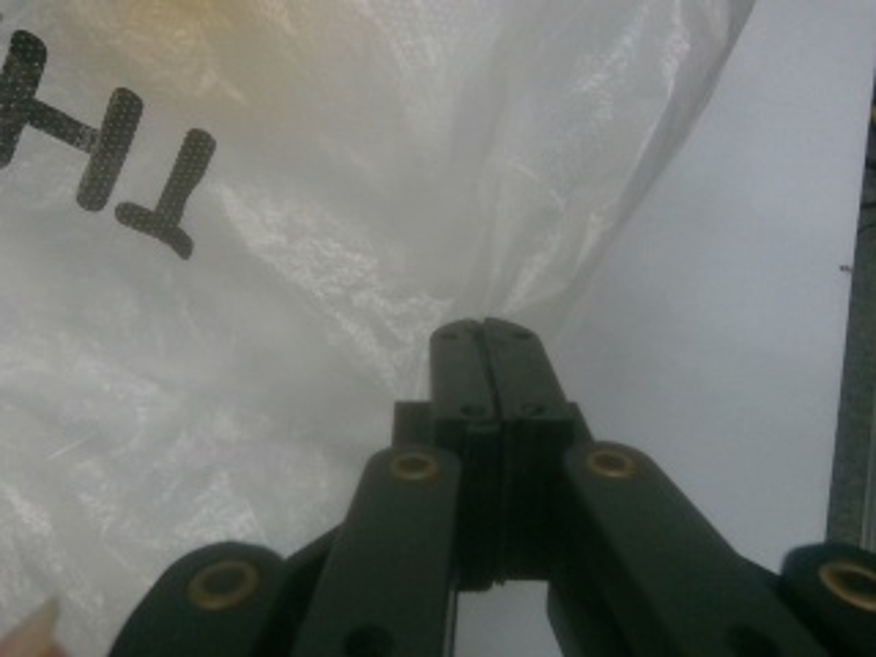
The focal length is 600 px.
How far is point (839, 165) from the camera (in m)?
0.187
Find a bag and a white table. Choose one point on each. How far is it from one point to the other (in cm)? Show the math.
Bag: pixel (258, 206), depth ≈ 17.3 cm
White table: pixel (751, 275), depth ≈ 17.1 cm
Offset in the image plane ≈ 14.4 cm
Depth offset = 17.3 − 17.1 = 0.2 cm
Total distance = √(offset in the image plane² + depth offset²) = √(14.4² + 0.2²) = 14.4 cm
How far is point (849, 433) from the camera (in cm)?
85.5
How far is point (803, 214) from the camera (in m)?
0.180
